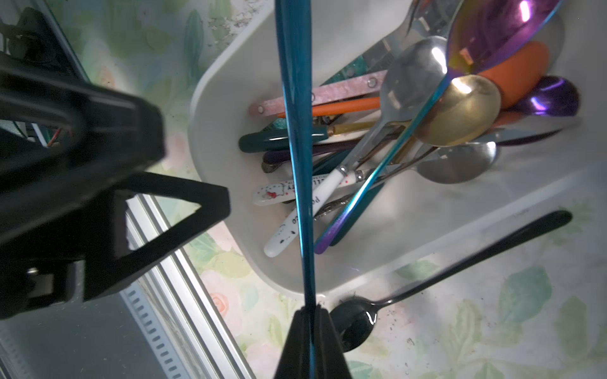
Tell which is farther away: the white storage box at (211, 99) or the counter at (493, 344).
the counter

